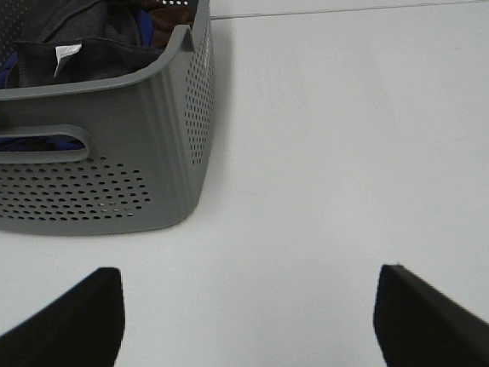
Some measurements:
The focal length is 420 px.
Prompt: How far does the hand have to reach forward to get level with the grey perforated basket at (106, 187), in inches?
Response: Roughly 9.3 inches.

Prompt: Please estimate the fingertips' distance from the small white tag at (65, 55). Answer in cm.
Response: Roughly 37.6 centimeters.

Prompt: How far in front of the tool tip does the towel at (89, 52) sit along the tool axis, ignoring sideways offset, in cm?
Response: Roughly 35.1 centimeters.

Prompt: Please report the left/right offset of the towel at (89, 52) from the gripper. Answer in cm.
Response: Left by 15.6 centimeters.

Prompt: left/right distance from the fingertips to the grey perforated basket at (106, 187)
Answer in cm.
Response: Left by 11.8 centimeters.

